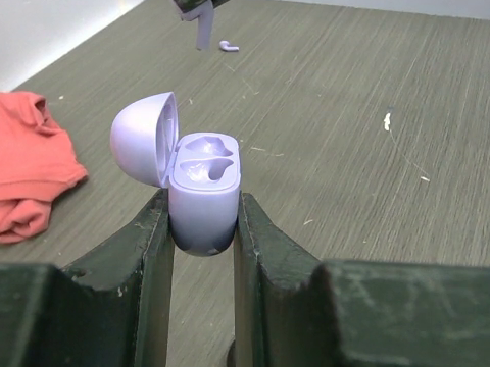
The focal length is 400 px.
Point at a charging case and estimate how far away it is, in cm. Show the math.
Pixel: (198, 166)
Opposite edges: (139, 100), (234, 230)
Apparent size = √((234 - 139)² + (230 - 100)²) = 161 px
Physical size ≈ 4.7 cm
Distance from the camera = focal length · physical size / apparent size = 400 · 4.7 / 161 = 11.7 cm
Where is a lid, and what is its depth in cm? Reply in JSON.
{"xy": [146, 126], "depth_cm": 10.9}
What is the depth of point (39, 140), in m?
0.480
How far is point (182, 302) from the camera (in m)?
0.331
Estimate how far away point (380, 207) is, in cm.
36.8
